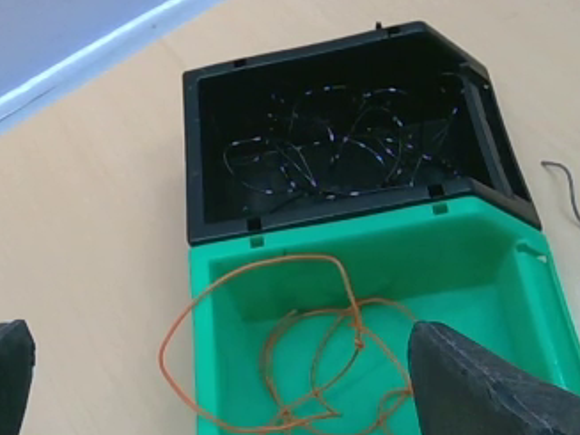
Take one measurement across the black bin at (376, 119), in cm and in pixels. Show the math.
Physical span ≈ 18.4 cm
Edges: (186, 139), (503, 122)
Span in pixels = √((503 - 186)² + (139 - 122)²) = 317 px
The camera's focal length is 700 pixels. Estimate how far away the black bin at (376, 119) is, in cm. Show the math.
Depth = focal length × physical span / span in pixels = 700 × 18.4 / 317 = 40.6 cm
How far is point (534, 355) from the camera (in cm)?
32.9
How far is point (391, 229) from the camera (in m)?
0.33
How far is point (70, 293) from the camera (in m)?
0.44
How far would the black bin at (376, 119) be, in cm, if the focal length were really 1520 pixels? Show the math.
Depth = focal length × physical span / span in pixels = 1520 × 18.4 / 317 = 88.2 cm
